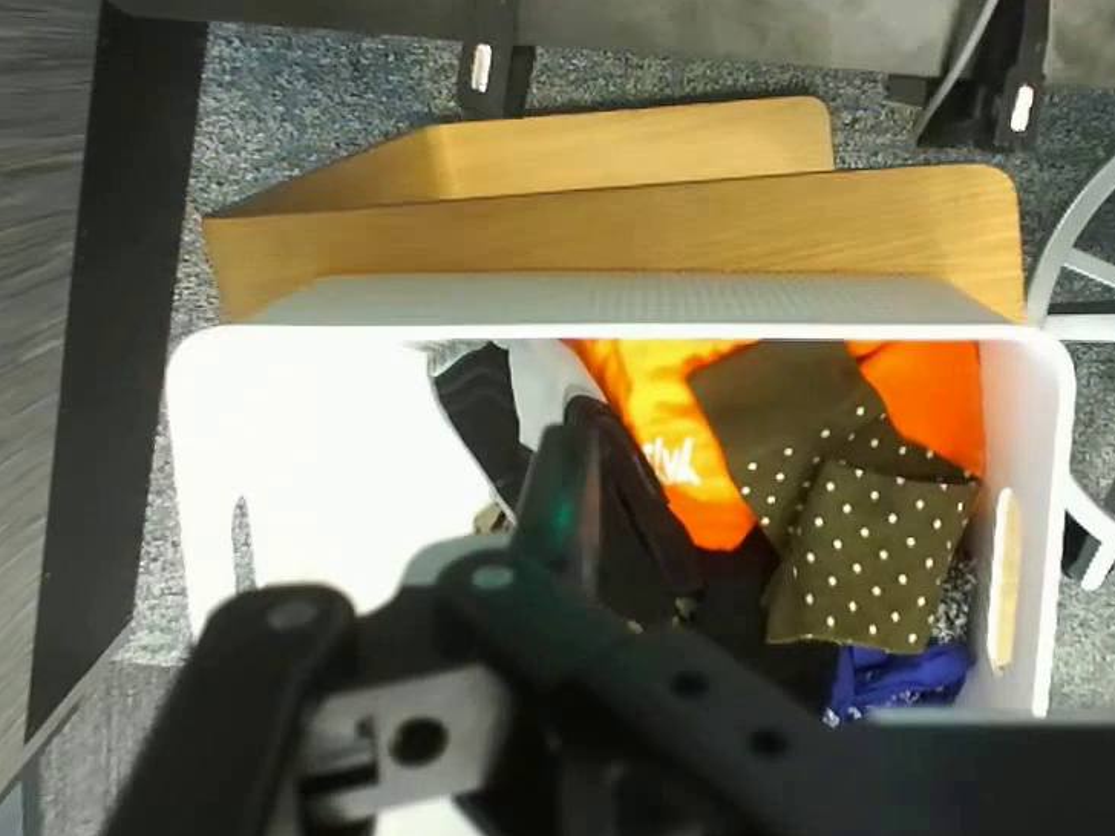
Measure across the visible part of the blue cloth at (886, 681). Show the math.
True span ~ 7.5 cm
Edges: (830, 686), (967, 676)
Span in the image = sqrt((967 - 830)**2 + (686 - 676)**2) = 137 px
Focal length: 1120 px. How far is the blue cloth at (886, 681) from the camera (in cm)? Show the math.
Distance = focal length * true span / span in the image = 1120 * 7.5 / 137 = 61.3 cm
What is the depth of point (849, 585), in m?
0.567
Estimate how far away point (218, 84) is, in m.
1.275
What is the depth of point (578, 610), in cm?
11.0
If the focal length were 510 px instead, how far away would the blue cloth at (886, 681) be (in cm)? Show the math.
Distance = focal length * true span / span in the image = 510 * 7.5 / 137 = 27.9 cm
